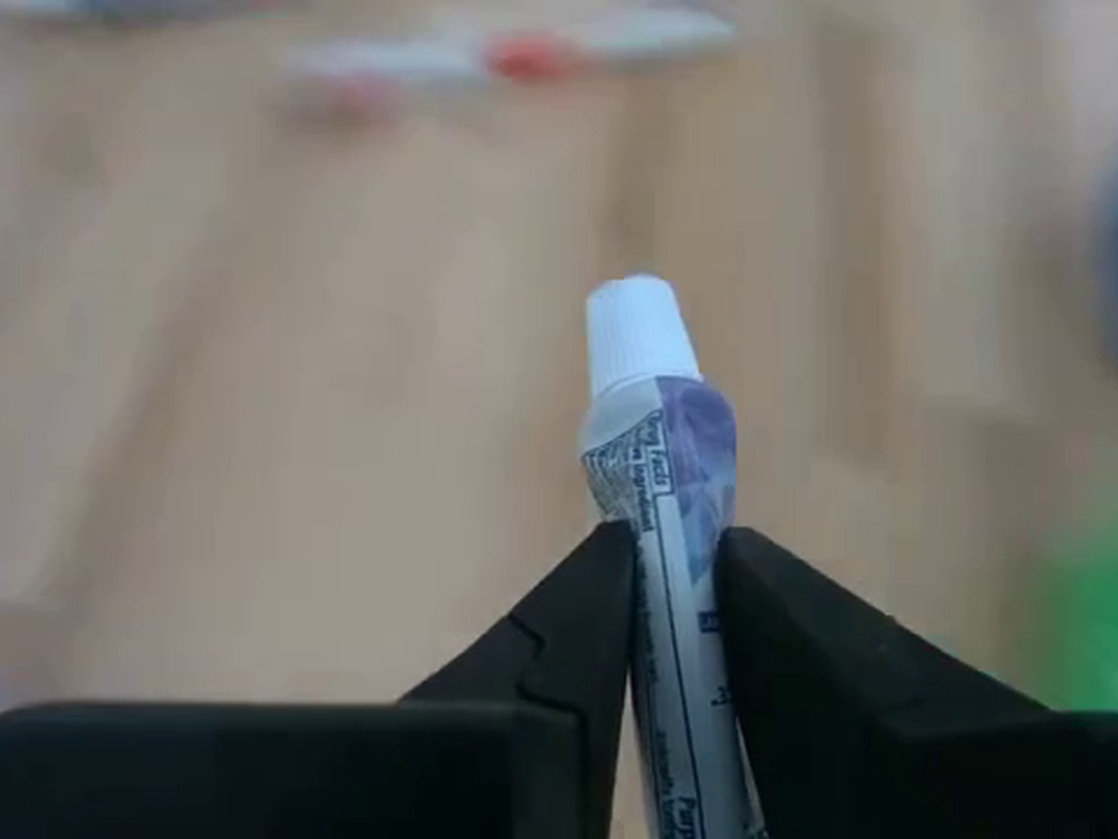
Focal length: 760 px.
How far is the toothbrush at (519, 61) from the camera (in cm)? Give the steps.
Actual size ≈ 16.3 cm
Edge pixels: (305, 85), (731, 39)
Size in the image = sqrt((731 - 305)^2 + (85 - 39)^2) = 428 px
Distance = focal length * actual size / size in the image = 760 * 16.3 / 428 = 28.9 cm
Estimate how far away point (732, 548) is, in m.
0.095
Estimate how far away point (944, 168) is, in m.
0.281
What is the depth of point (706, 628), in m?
0.092
